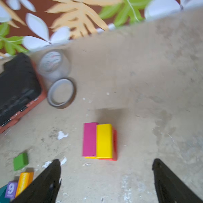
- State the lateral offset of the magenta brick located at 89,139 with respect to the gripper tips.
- Left by 3.0 cm.
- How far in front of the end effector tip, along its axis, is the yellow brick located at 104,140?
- About 10.0 cm.
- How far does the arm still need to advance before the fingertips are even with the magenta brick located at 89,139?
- About 10.9 cm.
